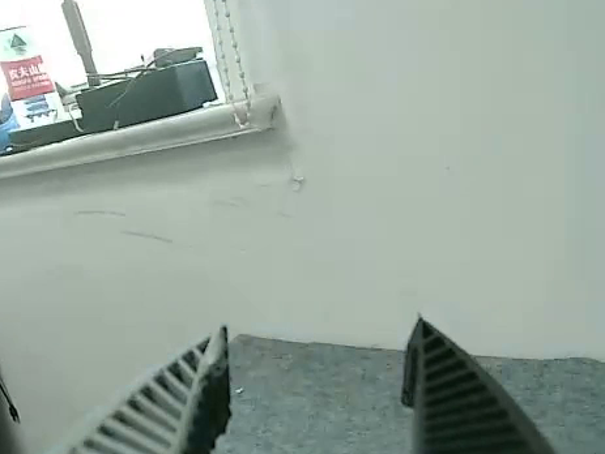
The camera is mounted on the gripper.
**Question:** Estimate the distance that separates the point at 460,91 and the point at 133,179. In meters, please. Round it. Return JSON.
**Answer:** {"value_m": 0.41}

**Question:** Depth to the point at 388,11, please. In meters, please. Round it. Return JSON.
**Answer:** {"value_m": 0.51}

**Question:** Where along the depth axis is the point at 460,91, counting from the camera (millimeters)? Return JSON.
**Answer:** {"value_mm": 502}

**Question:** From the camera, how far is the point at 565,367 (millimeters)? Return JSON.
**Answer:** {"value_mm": 519}

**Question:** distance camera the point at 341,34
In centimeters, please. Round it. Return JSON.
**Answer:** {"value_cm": 54}

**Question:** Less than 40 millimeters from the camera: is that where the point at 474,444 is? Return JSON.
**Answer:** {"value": false}

